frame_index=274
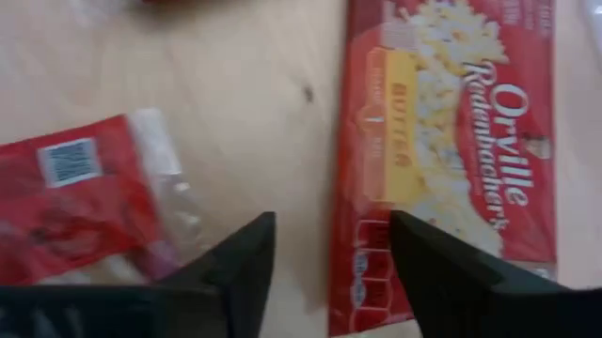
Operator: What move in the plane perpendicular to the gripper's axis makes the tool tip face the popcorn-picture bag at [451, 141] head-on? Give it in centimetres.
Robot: About 4.7 cm right and 2.6 cm up.
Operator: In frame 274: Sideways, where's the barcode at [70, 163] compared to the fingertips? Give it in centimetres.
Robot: Looks like 7.6 cm left.
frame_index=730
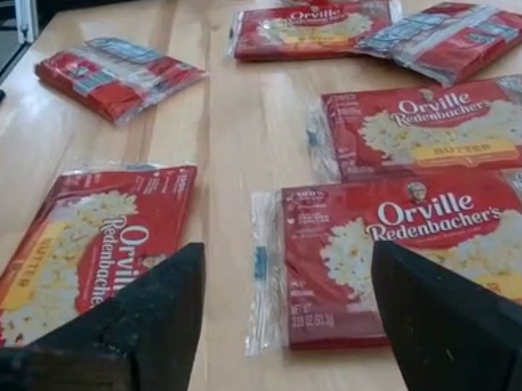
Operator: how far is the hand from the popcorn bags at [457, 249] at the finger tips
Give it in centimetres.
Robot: I'd put it at 14.3 cm.
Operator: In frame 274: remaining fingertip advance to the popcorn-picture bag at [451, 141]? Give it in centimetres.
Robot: The popcorn-picture bag at [451, 141] is 1.7 cm ahead.
